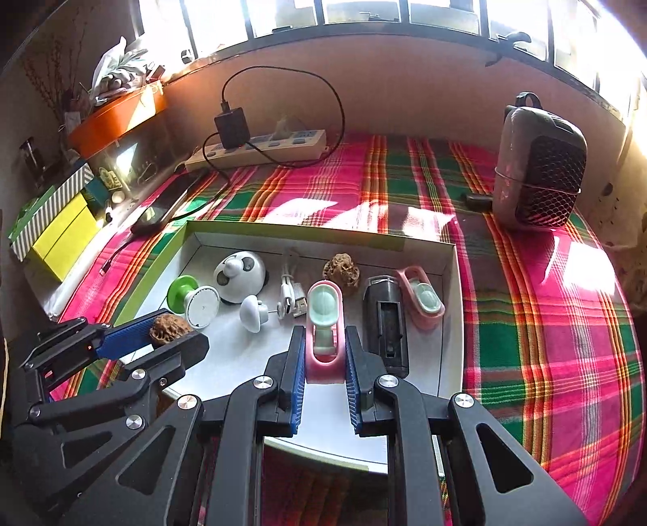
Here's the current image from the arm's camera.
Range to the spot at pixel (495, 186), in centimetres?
I'd estimate 19.8 centimetres.

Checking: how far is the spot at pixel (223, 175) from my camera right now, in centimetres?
I'd say 35.6 centimetres.

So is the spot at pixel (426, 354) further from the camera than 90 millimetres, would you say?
Yes

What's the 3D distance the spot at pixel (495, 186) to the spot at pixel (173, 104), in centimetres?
Roughly 62.8 centimetres.

